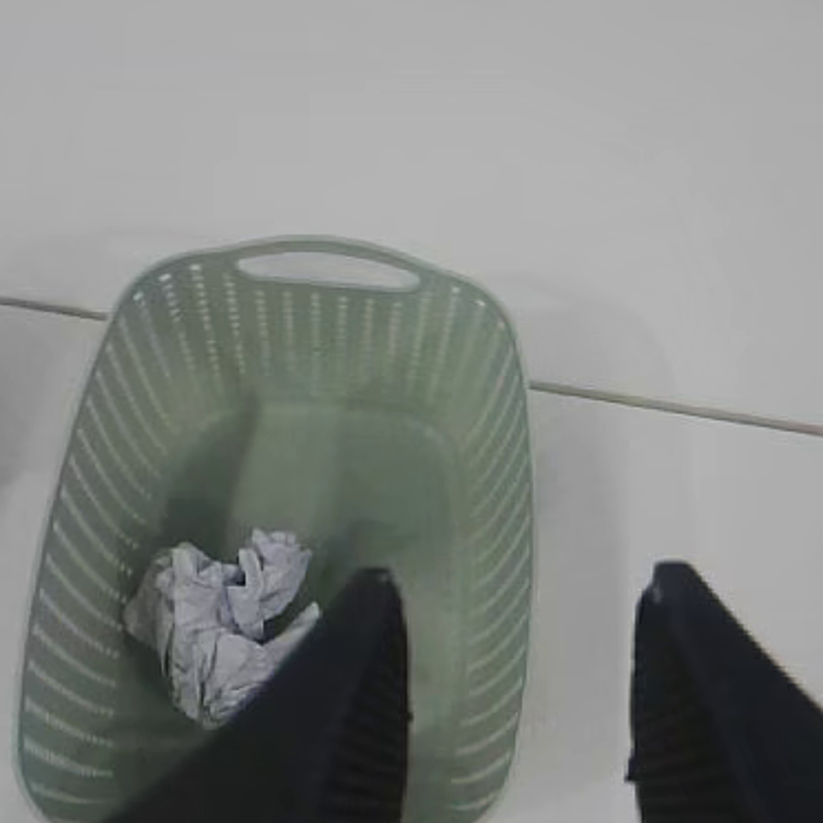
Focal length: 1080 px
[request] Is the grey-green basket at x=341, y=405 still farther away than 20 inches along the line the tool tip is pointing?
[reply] no
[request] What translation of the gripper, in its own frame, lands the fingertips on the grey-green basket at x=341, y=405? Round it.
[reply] left 3 inches, then down 5 inches, then forward 13 inches
